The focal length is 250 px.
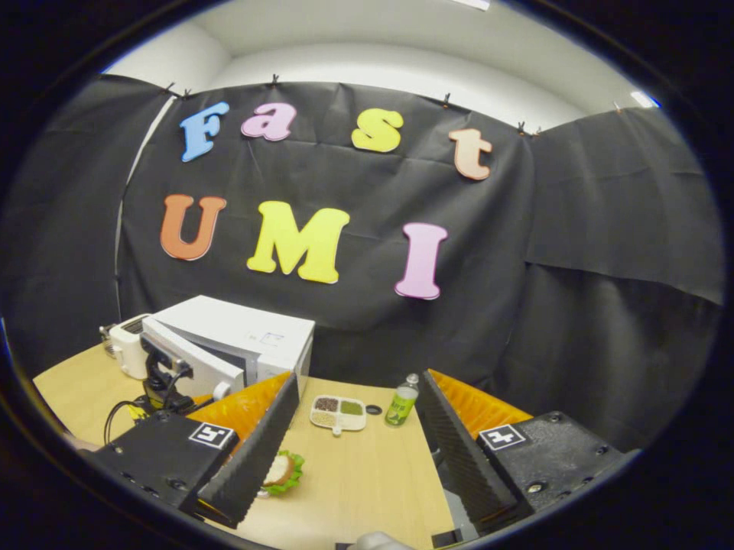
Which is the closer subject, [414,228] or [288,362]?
[288,362]

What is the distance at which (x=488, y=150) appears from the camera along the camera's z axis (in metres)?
0.862

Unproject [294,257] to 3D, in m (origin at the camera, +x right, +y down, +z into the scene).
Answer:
(-0.269, -0.077, 0.893)

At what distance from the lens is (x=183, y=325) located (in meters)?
0.485

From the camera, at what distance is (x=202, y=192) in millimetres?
815

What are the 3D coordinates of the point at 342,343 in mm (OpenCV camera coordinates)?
(-91, 298, 910)

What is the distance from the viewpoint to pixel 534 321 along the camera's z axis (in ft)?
2.577

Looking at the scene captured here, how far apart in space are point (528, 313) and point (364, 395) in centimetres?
72.3

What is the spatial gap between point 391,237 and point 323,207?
286 mm

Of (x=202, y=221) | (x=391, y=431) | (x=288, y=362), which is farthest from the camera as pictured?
(x=202, y=221)

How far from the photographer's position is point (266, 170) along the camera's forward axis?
0.844 meters

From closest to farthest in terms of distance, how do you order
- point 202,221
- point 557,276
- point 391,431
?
point 391,431, point 557,276, point 202,221

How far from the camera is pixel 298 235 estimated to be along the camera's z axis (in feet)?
2.911

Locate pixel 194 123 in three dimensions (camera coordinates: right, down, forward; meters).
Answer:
(-0.812, -0.846, 0.725)

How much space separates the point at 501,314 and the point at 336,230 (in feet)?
2.492

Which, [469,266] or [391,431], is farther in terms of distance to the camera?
[469,266]

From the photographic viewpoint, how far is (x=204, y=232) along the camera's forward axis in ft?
2.760

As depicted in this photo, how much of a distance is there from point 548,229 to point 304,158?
1030mm

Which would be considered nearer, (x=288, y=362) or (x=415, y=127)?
(x=288, y=362)

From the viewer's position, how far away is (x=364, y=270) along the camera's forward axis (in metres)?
0.900

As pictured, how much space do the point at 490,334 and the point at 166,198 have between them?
5.192ft

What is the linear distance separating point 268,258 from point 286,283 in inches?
4.99

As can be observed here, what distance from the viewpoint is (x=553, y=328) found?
26.80 inches
